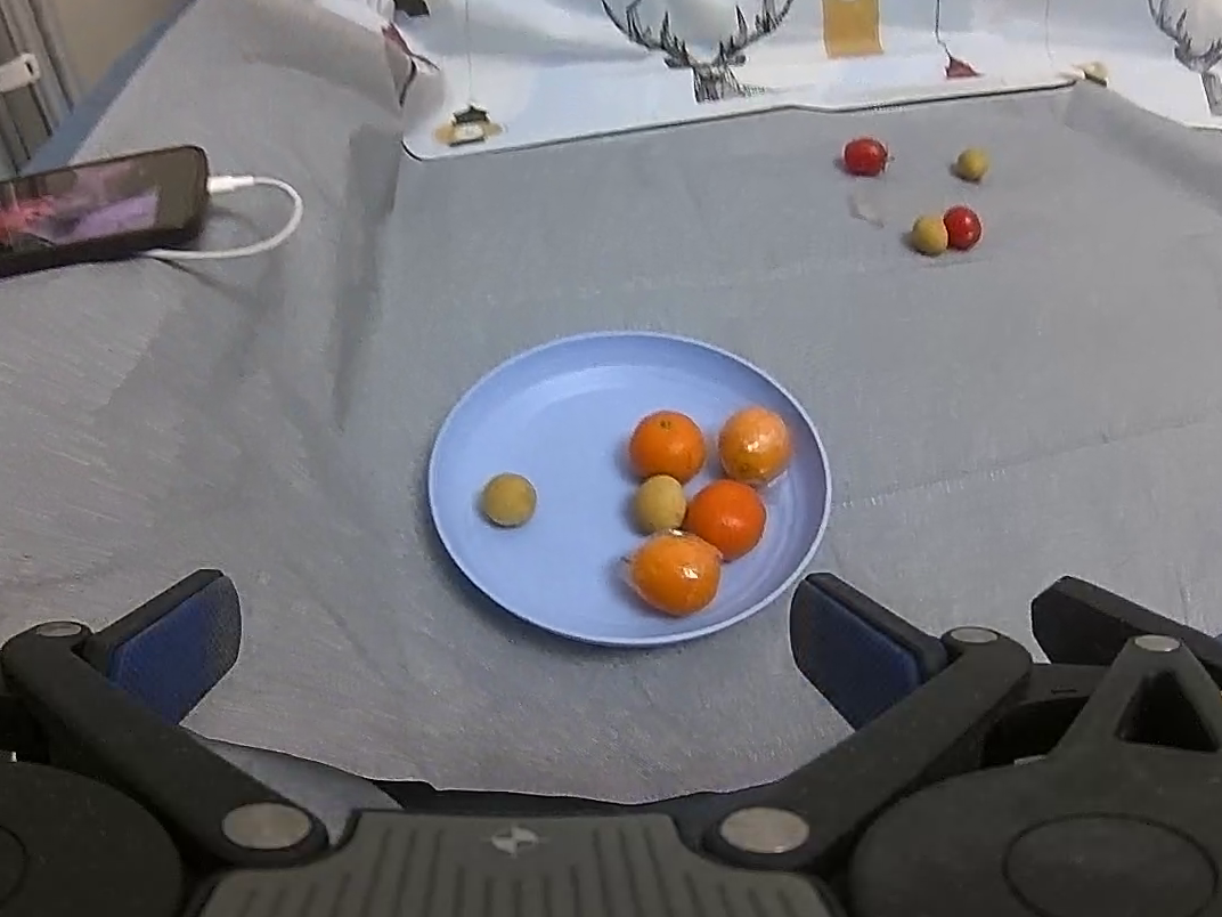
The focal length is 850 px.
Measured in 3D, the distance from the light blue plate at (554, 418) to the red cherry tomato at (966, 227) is 33.5 centimeters.
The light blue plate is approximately 19.6 centimeters in width.
